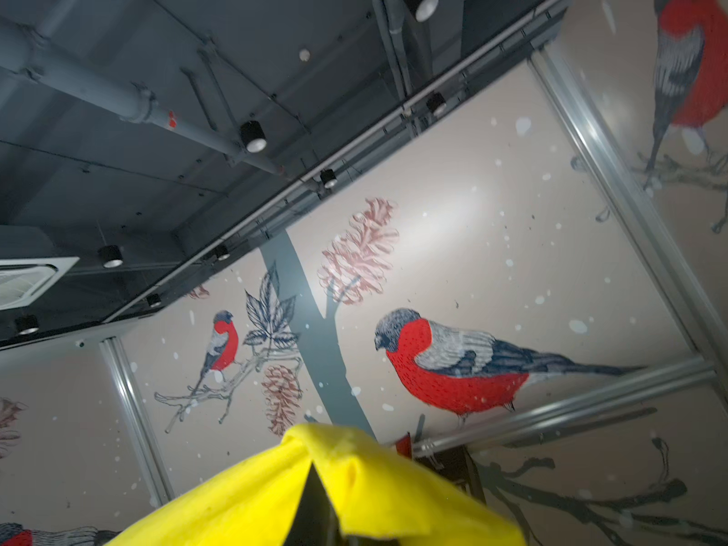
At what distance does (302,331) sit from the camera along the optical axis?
727 mm

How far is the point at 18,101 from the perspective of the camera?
1902 millimetres

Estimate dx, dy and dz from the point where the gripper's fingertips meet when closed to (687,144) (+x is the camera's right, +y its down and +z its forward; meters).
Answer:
(0.373, -0.185, 0.280)

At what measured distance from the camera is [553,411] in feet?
1.89

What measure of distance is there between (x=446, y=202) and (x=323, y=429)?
58.4 cm

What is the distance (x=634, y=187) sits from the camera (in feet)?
1.67

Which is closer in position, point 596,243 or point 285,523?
point 285,523

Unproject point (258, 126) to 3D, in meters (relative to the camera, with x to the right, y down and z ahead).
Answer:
(-0.769, -0.994, 2.155)

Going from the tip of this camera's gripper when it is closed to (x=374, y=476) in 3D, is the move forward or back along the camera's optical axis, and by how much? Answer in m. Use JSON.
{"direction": "back", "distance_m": 0.021}

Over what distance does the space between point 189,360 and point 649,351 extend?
38.66 inches

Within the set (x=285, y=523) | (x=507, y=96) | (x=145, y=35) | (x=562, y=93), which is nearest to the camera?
(x=285, y=523)

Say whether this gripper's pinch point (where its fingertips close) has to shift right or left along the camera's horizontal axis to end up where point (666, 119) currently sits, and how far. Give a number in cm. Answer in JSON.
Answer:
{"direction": "right", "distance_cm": 35.8}

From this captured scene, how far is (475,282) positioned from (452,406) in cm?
24.2

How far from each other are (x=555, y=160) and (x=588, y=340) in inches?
11.83

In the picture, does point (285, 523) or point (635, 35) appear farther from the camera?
point (635, 35)

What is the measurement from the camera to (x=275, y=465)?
0.307ft

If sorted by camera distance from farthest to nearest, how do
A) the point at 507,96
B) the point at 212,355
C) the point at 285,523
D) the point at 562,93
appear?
the point at 212,355
the point at 507,96
the point at 562,93
the point at 285,523

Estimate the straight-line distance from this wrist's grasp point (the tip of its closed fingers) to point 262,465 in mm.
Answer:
25

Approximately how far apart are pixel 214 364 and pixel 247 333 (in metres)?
0.13

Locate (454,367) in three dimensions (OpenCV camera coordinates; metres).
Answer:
(0.180, 0.179, 0.639)

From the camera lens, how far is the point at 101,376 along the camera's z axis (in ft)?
2.61

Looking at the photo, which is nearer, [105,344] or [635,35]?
[635,35]

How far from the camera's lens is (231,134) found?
2.52 metres

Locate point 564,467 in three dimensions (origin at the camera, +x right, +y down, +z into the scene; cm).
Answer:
(36.4, 33.4, 59.6)

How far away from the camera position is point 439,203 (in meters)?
0.62

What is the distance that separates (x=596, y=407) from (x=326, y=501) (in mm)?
653

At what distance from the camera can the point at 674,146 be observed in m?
0.39
